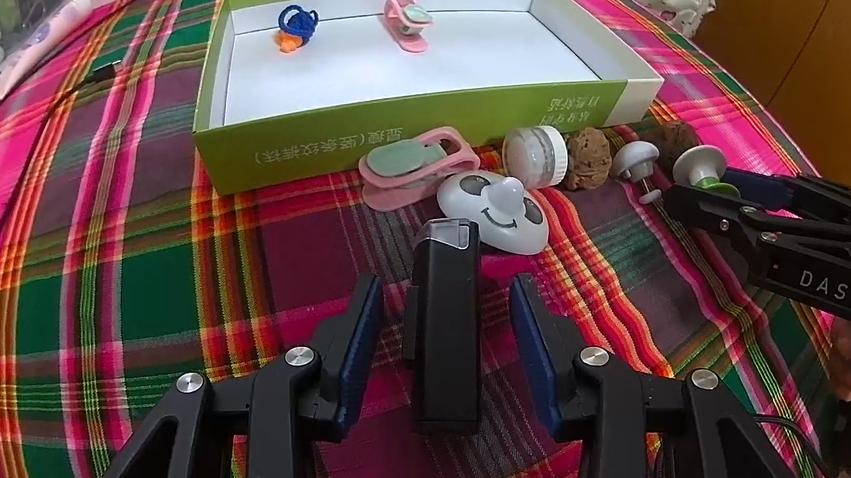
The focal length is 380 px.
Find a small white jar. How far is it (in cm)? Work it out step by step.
Location: (536, 154)
Opposite edges: (531, 127), (539, 188)
Span in pixels = √((539 - 531)² + (188 - 127)²) = 62 px
True span ≈ 2.6 cm
Depth = focal length × true span / span in pixels = 380 × 2.6 / 62 = 15.9 cm
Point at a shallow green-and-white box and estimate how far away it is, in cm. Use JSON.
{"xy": [298, 139], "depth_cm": 13.2}
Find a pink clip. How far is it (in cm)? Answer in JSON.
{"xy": [407, 25], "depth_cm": 21.2}
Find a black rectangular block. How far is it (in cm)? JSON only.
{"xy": [444, 323], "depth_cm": 10.1}
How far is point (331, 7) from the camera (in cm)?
22.9
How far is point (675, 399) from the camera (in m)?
0.063
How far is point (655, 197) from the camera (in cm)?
16.6
